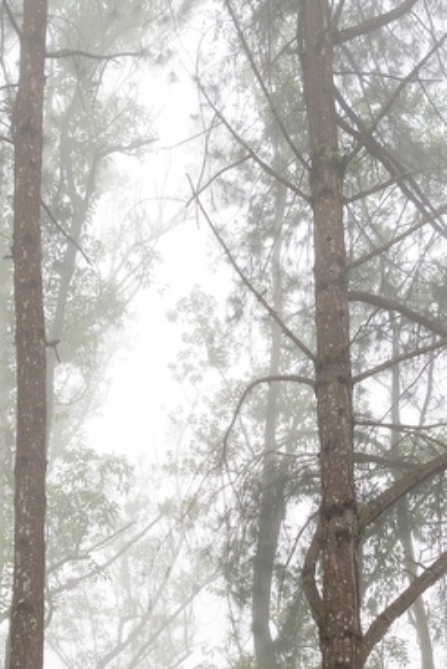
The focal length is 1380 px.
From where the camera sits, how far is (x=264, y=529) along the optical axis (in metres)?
11.5

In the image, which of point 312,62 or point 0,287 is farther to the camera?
point 0,287

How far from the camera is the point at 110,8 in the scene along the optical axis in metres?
23.1

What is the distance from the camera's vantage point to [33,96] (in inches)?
506

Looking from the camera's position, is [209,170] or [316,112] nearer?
[316,112]

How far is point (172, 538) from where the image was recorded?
1205 inches

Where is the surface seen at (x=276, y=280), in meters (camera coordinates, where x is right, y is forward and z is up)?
(0.73, 19.14, 0.73)

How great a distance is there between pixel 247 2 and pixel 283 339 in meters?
11.9

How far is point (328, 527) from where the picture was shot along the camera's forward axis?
379 inches

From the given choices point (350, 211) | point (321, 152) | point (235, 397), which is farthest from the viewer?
point (235, 397)

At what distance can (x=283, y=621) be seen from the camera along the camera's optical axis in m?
12.7

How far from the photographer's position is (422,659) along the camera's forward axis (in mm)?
18435

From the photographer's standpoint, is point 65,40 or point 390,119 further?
point 65,40

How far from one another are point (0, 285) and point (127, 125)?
353cm

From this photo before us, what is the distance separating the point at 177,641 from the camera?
1308 inches

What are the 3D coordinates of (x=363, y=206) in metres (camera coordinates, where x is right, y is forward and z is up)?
(1.31, 13.23, 1.20)

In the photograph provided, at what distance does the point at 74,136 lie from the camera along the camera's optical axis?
74.8 ft

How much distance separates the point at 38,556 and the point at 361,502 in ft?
9.82

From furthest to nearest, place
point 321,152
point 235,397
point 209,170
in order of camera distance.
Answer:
point 235,397, point 209,170, point 321,152

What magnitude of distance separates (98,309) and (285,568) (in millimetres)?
11646

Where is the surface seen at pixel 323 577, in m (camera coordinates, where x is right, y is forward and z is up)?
(0.70, 9.64, -1.71)

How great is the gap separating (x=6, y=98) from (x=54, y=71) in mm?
6053

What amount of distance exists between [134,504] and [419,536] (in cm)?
2051
